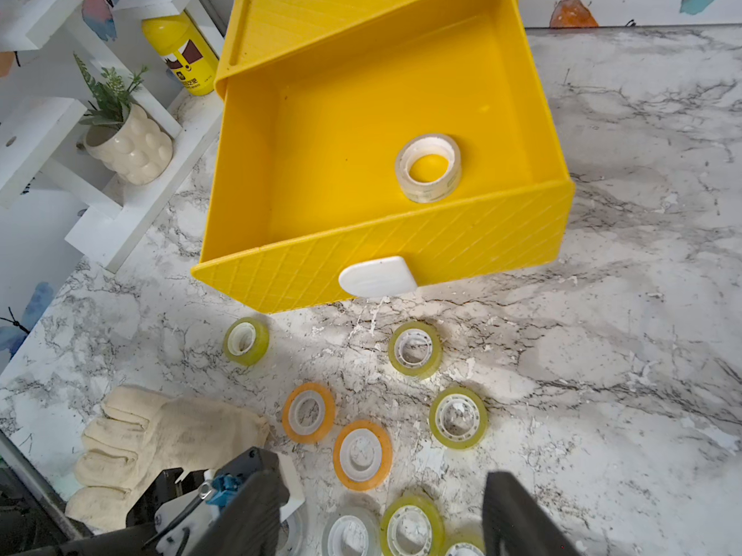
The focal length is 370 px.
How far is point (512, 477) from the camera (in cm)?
8.9
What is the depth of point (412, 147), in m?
0.212
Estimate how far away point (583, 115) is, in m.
0.404
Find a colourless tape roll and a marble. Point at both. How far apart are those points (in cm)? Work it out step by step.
Colourless tape roll: at (351, 529), depth ≈ 31.1 cm
Marble: at (680, 367), depth ≈ 28.3 cm
Gap in the image plane ≈ 28.4 cm
Depth gap = 31.1 − 28.3 = 2.8 cm
Straight-line distance = √(gap in the image plane² + depth gap²) = √(28.4² + 2.8²) = 28.5 cm
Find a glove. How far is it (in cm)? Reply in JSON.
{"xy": [154, 432], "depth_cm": 40.6}
